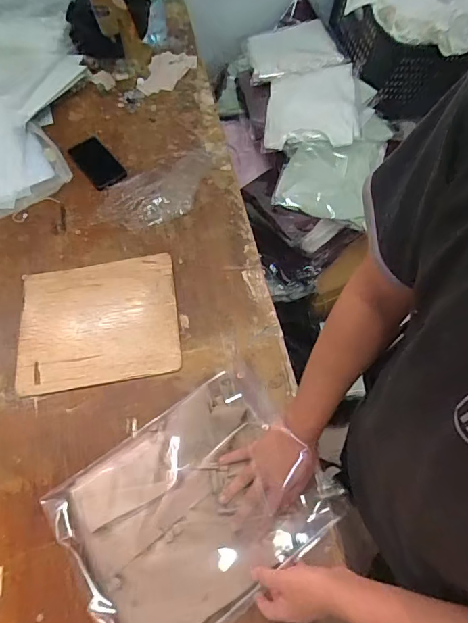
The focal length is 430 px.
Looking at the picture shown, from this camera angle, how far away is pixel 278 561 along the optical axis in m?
0.571

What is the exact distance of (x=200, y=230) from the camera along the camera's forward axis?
876 millimetres

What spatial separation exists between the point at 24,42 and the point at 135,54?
14.12 inches

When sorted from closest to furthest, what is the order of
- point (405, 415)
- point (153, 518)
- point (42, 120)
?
point (405, 415) → point (153, 518) → point (42, 120)

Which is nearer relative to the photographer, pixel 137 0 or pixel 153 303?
pixel 153 303

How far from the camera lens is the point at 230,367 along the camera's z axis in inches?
28.88

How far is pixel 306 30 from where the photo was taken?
52.89 inches

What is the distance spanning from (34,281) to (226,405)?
44.7 cm

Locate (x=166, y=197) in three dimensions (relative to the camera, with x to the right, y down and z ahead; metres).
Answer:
(-0.141, -0.237, 0.900)

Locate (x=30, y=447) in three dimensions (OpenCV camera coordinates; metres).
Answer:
(-0.327, 0.218, 0.693)

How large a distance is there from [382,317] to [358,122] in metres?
0.997

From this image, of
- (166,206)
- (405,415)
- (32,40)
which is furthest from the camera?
(32,40)

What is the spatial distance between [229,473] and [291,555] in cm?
13.3

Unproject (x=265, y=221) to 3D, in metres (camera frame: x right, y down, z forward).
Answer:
(0.087, -0.251, 1.200)

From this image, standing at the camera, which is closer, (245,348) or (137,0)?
(245,348)

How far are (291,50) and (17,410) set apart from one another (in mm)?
1216

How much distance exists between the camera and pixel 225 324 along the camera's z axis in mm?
774

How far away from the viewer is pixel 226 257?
84.1 centimetres

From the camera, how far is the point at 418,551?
415 millimetres

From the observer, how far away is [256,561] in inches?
22.67

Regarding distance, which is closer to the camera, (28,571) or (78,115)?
(28,571)

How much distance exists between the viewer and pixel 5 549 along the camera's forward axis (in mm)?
619

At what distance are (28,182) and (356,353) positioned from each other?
32.22 inches
